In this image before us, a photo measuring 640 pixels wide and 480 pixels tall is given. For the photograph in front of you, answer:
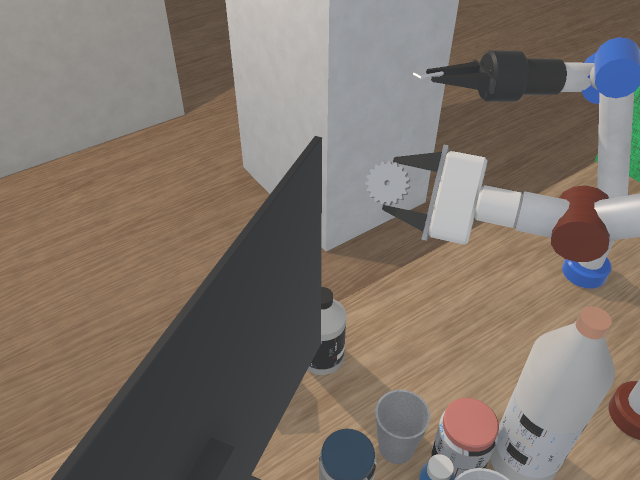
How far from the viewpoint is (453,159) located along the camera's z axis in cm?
71.9

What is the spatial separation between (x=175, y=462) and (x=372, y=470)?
305 millimetres

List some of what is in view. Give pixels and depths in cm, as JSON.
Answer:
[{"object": "cup", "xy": [402, 422], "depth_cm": 83.6}, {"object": "gear", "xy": [393, 188], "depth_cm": 74.6}]

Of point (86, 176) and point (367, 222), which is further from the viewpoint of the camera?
point (86, 176)

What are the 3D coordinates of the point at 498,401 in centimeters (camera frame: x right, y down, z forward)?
(26.3, 23.8, 88.9)

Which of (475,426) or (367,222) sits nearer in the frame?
(475,426)

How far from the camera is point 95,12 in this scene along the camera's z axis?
2.211 metres

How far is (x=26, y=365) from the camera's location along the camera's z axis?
176.0 cm

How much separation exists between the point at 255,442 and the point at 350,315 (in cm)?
35.4

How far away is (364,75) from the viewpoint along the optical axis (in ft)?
5.556

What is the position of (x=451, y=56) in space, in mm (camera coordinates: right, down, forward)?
(673, -940, 3091)

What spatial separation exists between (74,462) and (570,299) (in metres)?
0.881

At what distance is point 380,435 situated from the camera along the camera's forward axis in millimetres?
782

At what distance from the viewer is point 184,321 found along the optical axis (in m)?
0.437

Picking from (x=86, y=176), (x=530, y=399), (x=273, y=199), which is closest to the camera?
(x=273, y=199)

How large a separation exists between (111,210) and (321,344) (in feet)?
5.260

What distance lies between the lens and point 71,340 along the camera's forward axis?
1824 millimetres

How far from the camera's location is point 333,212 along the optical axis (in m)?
1.982
